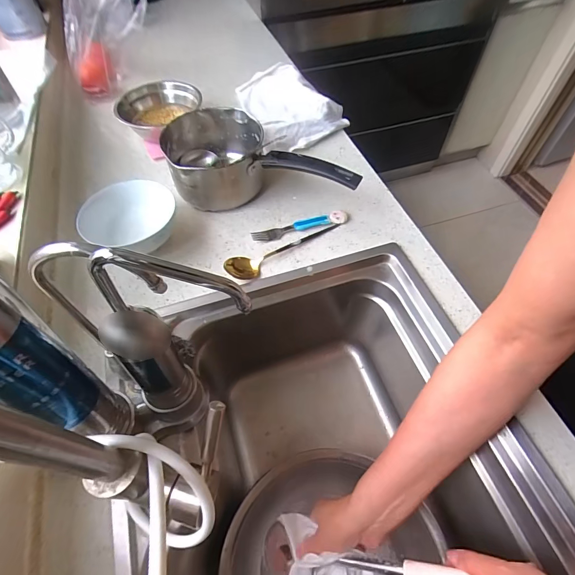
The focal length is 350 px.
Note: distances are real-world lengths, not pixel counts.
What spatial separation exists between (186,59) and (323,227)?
64.7 cm

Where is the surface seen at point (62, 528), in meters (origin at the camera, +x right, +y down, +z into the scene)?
(-0.219, 0.234, 0.341)

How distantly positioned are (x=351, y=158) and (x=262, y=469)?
0.569m

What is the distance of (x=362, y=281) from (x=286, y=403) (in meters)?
0.258

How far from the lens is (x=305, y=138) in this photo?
69.1 centimetres

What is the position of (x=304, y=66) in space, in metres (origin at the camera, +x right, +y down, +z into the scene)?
(0.062, -0.788, 1.252)

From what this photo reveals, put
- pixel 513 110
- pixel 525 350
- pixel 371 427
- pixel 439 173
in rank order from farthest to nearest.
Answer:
pixel 439 173 → pixel 513 110 → pixel 371 427 → pixel 525 350

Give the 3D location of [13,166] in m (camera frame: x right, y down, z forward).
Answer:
(-0.406, -0.179, 0.522)

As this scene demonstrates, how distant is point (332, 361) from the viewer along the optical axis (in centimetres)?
64.9

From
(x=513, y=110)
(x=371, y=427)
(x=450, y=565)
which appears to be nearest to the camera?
(x=450, y=565)

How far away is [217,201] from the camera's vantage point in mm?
570

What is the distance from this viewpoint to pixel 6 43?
804mm

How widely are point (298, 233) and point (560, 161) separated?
1.976 meters

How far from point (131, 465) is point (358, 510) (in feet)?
0.786

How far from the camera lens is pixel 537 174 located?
6.147 feet

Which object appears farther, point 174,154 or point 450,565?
point 174,154

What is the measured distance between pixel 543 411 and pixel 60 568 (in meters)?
0.519

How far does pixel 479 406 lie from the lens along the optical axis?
1.101 feet

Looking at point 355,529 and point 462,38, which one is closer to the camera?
point 355,529

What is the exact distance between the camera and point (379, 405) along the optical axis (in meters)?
0.604

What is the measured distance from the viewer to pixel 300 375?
63.3 cm

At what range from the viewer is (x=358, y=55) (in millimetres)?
1338

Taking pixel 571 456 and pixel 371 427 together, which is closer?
pixel 571 456
